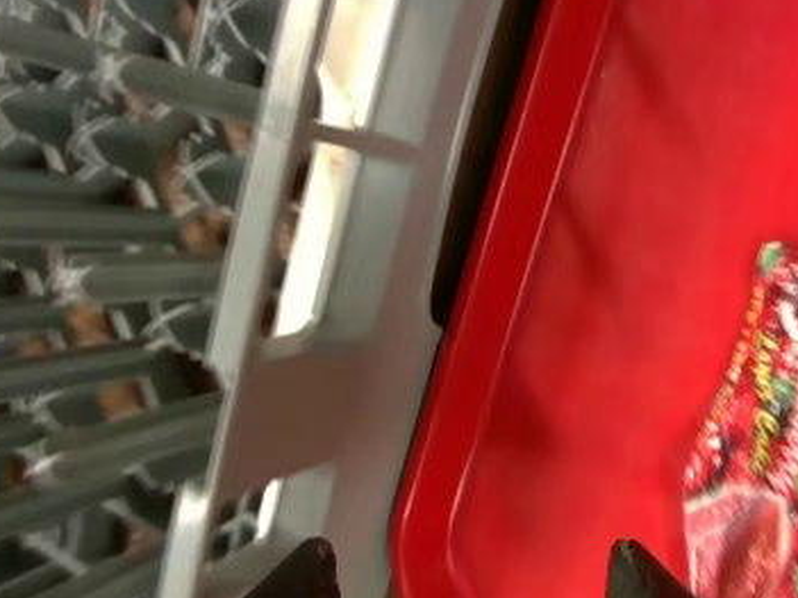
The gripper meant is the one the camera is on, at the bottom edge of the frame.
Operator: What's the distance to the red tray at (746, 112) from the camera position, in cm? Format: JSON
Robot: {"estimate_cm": 20.0}
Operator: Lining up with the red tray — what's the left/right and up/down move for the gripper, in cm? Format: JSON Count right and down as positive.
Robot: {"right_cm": 7.4, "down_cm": -3.5}
